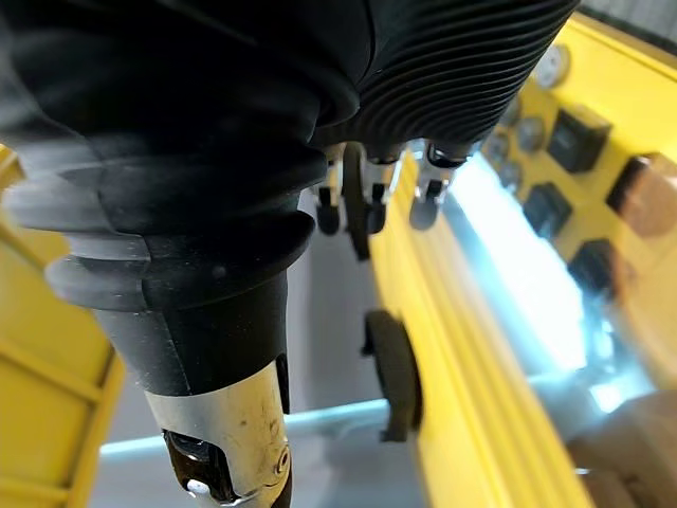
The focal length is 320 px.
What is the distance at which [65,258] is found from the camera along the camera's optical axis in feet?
0.199

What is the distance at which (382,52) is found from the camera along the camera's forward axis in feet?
0.233

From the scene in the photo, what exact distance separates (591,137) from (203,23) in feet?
2.640

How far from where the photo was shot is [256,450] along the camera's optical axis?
99 mm

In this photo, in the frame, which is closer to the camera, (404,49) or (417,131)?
(404,49)

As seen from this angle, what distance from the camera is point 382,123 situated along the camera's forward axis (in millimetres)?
97

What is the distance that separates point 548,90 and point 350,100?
0.867m

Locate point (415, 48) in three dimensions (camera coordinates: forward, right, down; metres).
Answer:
(0.073, 0.019, -0.050)

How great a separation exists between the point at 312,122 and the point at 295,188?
16mm

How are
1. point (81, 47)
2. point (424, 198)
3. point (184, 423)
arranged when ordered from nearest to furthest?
point (81, 47), point (184, 423), point (424, 198)

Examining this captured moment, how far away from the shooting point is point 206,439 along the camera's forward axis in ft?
0.301

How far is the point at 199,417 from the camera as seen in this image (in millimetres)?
88

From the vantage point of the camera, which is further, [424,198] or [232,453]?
[424,198]

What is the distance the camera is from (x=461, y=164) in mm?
140

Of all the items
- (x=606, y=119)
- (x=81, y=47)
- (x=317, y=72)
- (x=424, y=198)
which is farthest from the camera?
(x=606, y=119)

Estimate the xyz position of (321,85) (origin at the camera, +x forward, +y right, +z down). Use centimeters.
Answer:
(6.6, -0.2, -3.7)

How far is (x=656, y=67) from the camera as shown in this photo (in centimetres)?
50.2

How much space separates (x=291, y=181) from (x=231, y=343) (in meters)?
0.042

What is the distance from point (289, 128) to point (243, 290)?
1.33 inches

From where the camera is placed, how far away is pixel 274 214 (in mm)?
65

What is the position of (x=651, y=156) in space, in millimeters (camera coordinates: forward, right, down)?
(517, 524, -181)

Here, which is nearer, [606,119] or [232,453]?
[232,453]

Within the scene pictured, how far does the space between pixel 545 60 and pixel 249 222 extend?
91.6 cm
